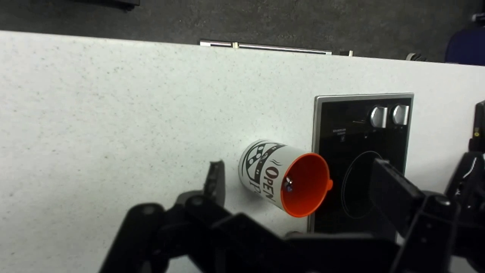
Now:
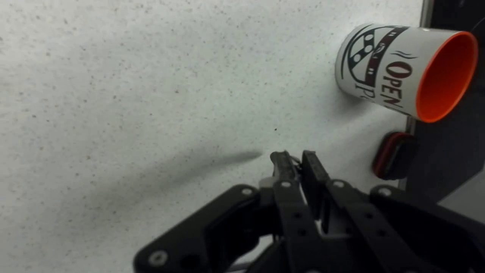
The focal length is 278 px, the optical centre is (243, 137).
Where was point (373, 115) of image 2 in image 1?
[275, 212]
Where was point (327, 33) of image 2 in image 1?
[235, 139]
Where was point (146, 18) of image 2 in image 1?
[97, 103]
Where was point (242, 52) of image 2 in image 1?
[165, 139]
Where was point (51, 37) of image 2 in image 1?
[22, 100]
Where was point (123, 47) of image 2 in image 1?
[73, 117]
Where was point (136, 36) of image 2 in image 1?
[86, 112]
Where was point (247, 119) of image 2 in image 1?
[160, 191]
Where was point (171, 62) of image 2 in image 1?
[107, 135]
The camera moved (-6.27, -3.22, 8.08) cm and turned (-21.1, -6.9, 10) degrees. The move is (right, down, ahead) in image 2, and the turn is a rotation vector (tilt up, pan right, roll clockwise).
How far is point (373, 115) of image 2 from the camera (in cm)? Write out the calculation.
In image 1: (275, 212)
Lens distortion: small
Without the rotation = (275, 212) rotated by (21.1, 6.9, -10) degrees = (312, 99)
Shift in x = 312 − 373 = -61 px
Pixels from centre = 312 − 243 = 69 px
Depth = (focal length × move right − pixels from centre × move ahead) ÷ shift = (278 × (-6.27) − 69 × 8.08) ÷ (-61) = (-1743.06 − 557.52) ÷ (-61) = -2300.58 ÷ (-61) = 37.7 cm
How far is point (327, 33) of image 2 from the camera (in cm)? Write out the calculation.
In image 1: (235, 139)
Lens distortion: small
Without the rotation = (235, 139) rotated by (21.1, 6.9, -10) degrees = (260, 31)
Shift in x = 260 − 327 = -67 px
Pixels from centre = 260 − 243 = 17 px
Depth = (focal length × move right − pixels from centre × move ahead) ÷ shift = (278 × (-6.27) − 17 × 8.08) ÷ (-67) = (-1743.06 − 137.36) ÷ (-67) = -1880.42 ÷ (-67) = 28.1 cm
